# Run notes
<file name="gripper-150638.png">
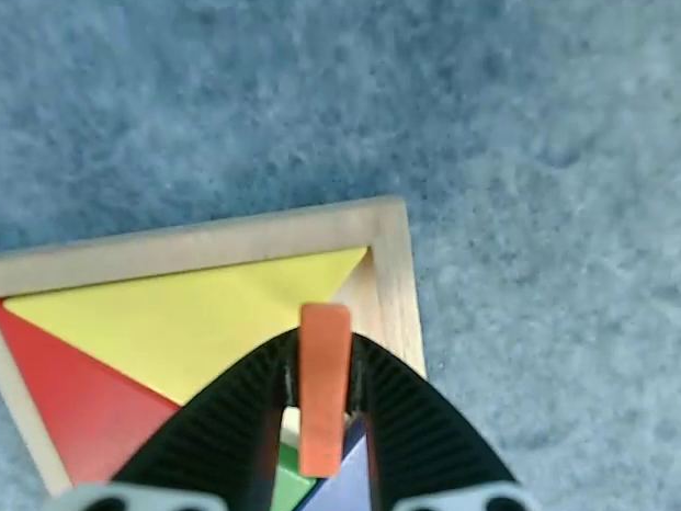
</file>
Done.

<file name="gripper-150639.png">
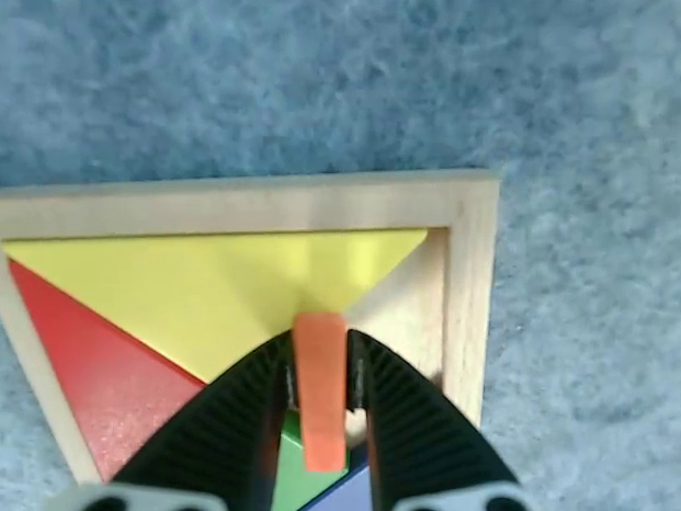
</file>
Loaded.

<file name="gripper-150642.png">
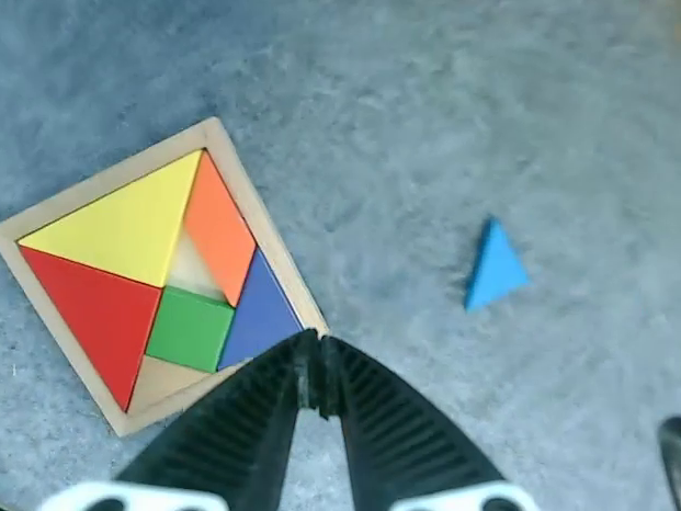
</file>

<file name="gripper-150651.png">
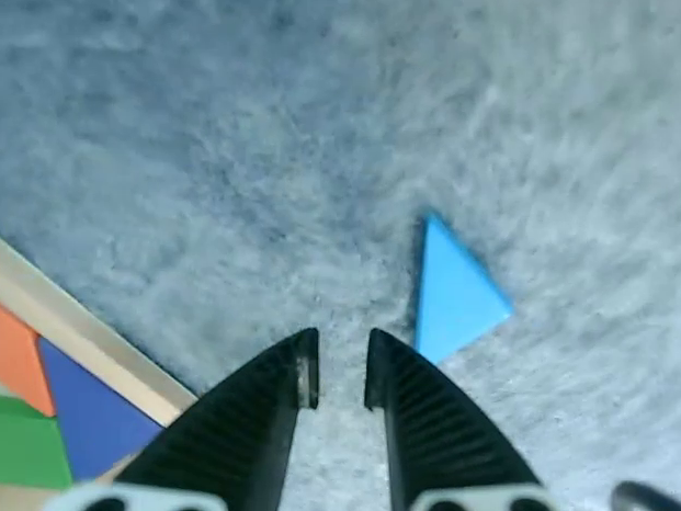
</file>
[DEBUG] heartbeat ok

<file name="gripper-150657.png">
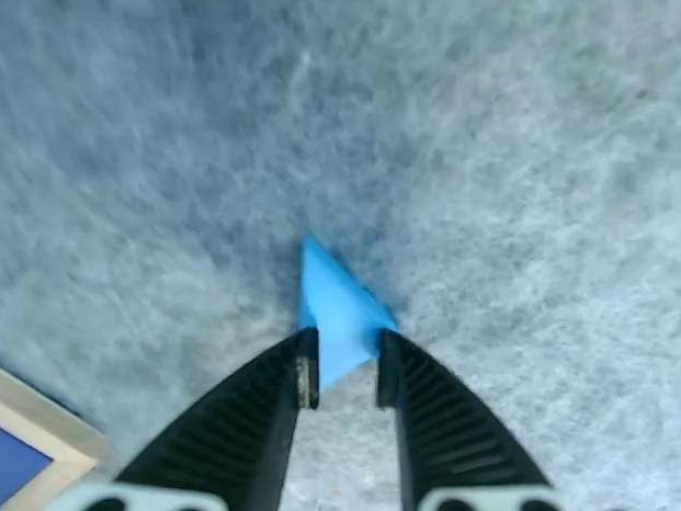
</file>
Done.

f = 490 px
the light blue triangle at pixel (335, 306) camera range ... 115mm
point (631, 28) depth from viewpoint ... 89mm
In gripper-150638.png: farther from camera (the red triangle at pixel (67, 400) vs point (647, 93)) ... the red triangle at pixel (67, 400)
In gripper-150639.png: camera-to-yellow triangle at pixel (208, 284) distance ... 116mm
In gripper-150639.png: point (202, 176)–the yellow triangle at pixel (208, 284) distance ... 25mm
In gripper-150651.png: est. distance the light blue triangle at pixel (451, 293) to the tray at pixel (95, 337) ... 103mm
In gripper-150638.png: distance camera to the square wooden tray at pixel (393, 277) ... 127mm
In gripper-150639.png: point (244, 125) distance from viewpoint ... 107mm
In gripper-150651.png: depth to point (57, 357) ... 148mm
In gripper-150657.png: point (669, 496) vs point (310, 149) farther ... point (669, 496)
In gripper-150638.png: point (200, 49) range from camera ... 117mm
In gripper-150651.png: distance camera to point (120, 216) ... 134mm
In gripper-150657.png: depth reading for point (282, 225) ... 114mm
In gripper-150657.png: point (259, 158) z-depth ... 107mm
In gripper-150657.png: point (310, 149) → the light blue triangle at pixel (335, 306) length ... 36mm
